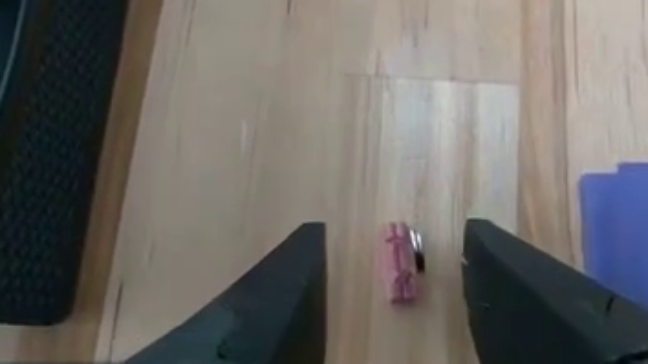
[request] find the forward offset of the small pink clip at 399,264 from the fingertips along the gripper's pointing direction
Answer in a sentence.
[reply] For the fingertips to be even with the small pink clip at 399,264, the arm must advance 0.5 in.
